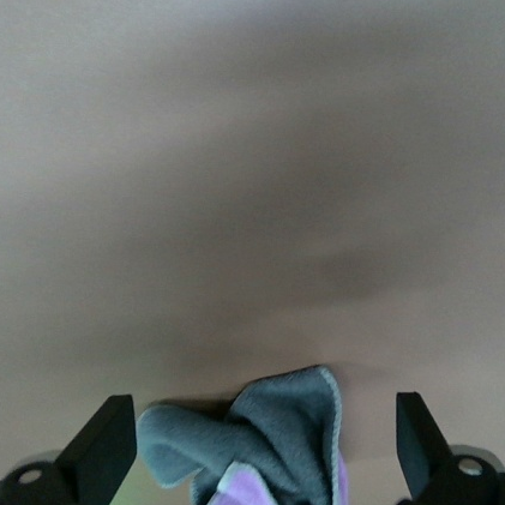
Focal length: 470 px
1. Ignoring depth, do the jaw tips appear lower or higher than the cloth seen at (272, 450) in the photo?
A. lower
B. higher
B
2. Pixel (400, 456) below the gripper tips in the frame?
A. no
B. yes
B
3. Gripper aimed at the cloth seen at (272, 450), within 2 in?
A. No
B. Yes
A
